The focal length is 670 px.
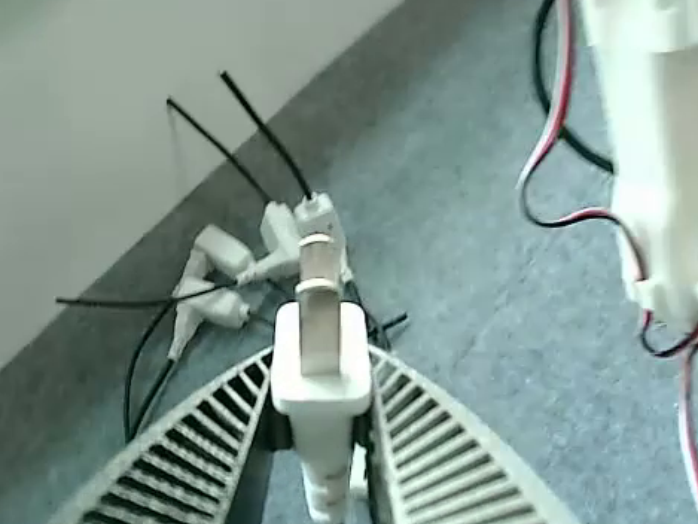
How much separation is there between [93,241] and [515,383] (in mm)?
360

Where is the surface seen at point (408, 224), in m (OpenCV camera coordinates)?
(0.047, -0.030, 0.537)

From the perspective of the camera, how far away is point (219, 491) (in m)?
0.092

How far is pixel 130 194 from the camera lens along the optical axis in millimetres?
574

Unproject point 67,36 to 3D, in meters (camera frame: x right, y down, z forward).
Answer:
(-0.200, -0.160, 0.476)

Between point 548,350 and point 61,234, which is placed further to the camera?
point 61,234

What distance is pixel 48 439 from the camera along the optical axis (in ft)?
1.555

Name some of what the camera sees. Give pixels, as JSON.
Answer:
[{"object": "white two-prong plug", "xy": [322, 352]}]

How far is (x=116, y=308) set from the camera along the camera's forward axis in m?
0.541

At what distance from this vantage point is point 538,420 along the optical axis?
41.4cm

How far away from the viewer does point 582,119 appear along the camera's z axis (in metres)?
0.571

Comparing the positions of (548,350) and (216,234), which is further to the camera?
(216,234)

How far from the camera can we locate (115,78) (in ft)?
1.706

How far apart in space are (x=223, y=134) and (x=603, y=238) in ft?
1.138

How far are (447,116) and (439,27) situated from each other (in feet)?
0.469

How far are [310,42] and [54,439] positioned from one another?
43.3cm

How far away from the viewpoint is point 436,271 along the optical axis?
50.1 cm

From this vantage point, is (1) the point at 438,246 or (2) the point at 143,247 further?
(2) the point at 143,247
